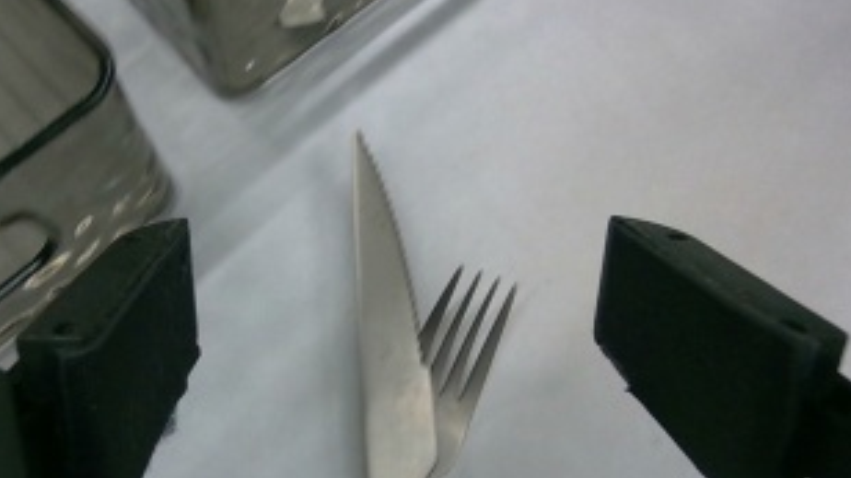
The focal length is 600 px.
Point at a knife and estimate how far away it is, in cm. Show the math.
Location: (382, 338)
Edge pixels: (361, 341), (416, 337)
Span in pixels = √((416 - 361)² + (341 - 337)²) = 55 px
True span ≈ 1.6 cm
Depth = focal length · true span / span in pixels = 600 · 1.6 / 55 = 17.5 cm
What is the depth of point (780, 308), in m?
0.06
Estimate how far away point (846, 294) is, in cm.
19.7
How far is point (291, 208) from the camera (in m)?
0.19
